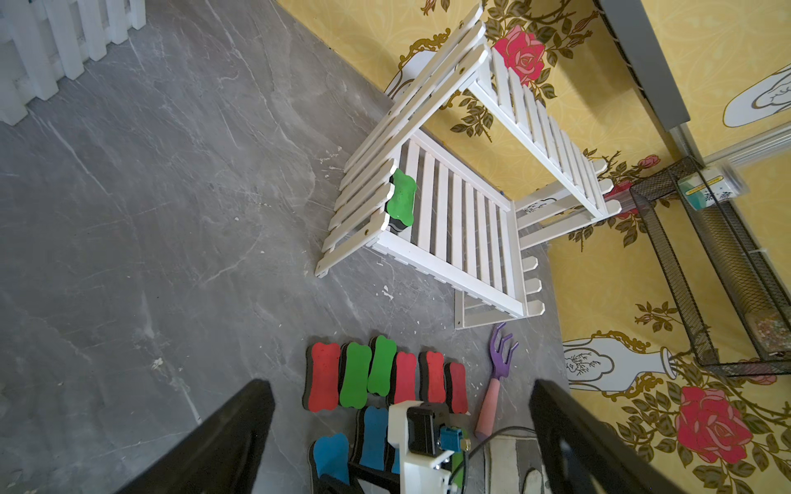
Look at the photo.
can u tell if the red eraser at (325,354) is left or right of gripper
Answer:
left
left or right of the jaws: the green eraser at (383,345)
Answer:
left
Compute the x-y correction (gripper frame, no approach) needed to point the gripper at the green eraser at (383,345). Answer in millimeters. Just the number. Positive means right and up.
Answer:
(-20, -221)
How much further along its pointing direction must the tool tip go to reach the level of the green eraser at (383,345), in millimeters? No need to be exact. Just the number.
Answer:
230
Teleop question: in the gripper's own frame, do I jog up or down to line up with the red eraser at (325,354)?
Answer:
down
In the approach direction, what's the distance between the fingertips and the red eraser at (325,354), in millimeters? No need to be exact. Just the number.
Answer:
185
